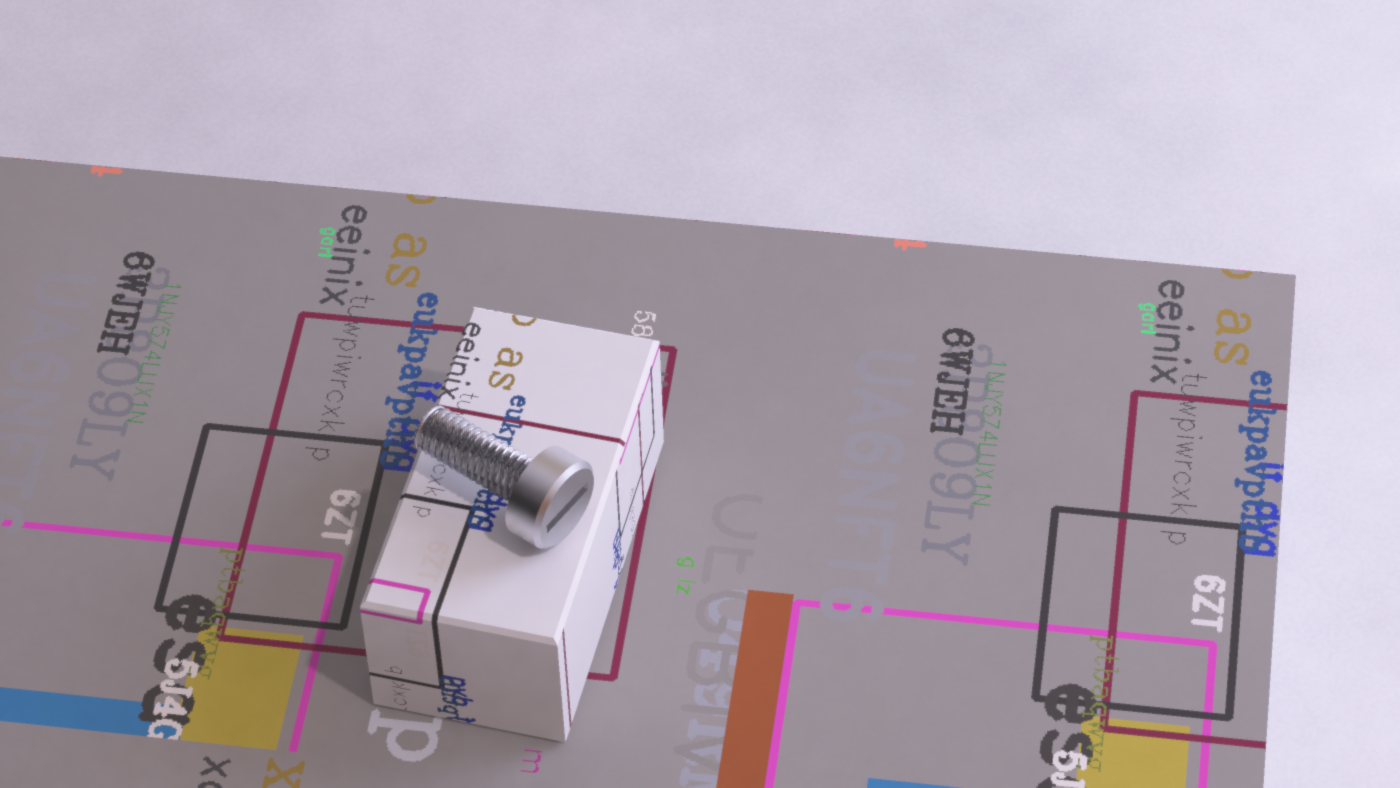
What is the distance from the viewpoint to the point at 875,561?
26.46 inches

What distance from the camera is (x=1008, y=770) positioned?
646 mm

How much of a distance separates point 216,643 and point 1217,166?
0.217 metres

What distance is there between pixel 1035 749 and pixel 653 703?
0.061 m

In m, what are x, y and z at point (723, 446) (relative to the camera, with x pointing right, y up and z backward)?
(0.004, -0.009, -0.687)

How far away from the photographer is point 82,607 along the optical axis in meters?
0.669

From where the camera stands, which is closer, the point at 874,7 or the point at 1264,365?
the point at 1264,365

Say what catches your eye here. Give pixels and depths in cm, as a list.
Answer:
- box (484,584): 63.6 cm

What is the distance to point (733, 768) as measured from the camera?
2.125 feet

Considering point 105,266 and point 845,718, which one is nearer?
point 845,718

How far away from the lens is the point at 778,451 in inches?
27.03

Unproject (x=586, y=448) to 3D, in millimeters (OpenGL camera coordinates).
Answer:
(-18, -9, -652)

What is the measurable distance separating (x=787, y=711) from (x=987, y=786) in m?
0.034

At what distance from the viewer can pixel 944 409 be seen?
2.268 feet

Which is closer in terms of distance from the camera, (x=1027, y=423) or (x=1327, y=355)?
(x=1027, y=423)

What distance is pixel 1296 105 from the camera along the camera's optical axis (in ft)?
2.543

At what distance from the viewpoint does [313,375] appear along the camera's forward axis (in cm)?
69.9

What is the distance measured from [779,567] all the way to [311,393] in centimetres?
8.7
